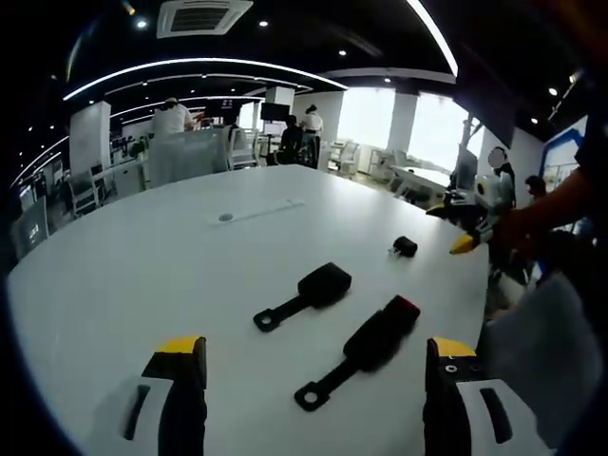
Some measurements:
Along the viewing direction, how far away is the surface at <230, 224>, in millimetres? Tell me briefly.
Depth: 466 mm.
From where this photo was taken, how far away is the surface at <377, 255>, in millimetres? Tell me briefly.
Roughly 419 mm from the viewpoint.
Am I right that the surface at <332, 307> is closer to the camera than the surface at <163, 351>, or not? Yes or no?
no
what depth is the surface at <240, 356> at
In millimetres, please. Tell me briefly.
Approximately 200 mm.
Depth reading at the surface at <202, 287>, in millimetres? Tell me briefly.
Close to 284 mm.
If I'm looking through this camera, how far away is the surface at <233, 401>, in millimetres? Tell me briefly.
Maybe 151 mm.
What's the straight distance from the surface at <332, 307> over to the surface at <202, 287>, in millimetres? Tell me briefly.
Best guess: 208 mm.
